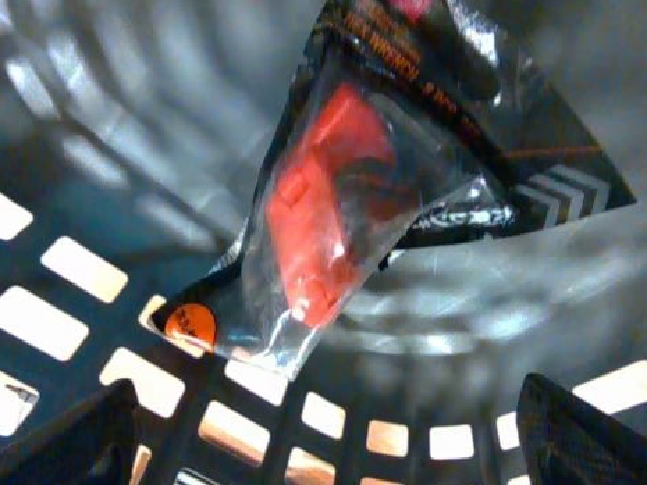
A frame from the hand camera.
Depth of pixel x=78, y=13 from the viewer, in m? A rough figure will do. Number only.

0.13

Depth of pixel x=646, y=200 from the viewer, in m? A rough figure will do. Number only.

0.13

Depth of pixel x=548, y=430 from the viewer, in m? A rough figure will do. Number only.

0.08

Depth of pixel x=251, y=31 from the viewer, in m? A rough figure will do. Number only.

0.12

Depth of pixel x=98, y=145 from the viewer, in m? A rough figure will do. Number only.

0.15

